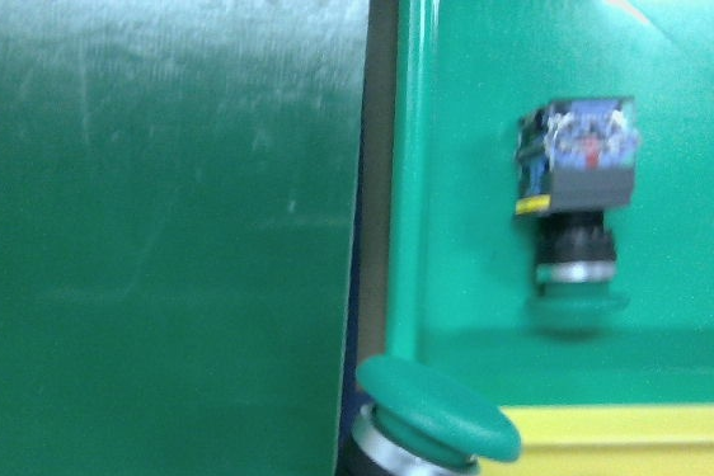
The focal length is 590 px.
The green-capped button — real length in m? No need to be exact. 0.04 meters
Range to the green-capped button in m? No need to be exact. 0.13 meters
